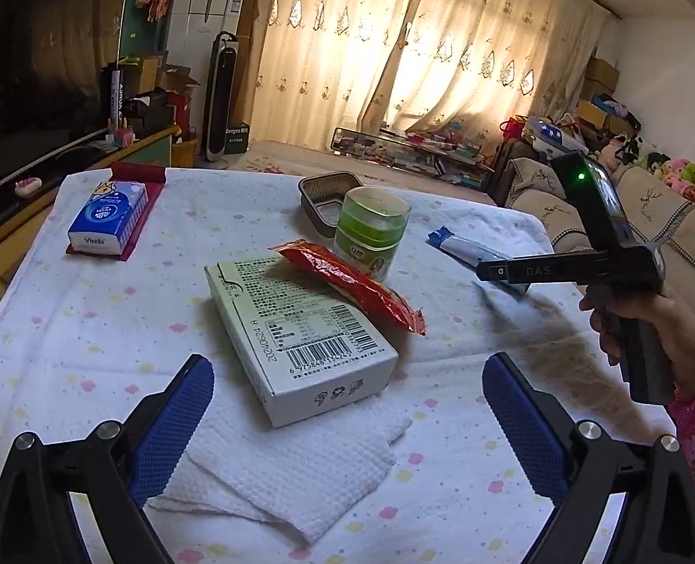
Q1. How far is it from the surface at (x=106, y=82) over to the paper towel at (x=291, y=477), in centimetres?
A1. About 193.0 cm

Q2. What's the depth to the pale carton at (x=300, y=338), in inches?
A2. About 6.8 in

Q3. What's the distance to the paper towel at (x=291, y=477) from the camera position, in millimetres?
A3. About 145 mm

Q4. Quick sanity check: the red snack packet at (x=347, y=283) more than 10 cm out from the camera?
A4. Yes

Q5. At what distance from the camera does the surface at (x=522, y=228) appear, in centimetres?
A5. About 45.4 cm

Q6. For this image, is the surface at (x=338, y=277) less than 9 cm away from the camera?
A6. No

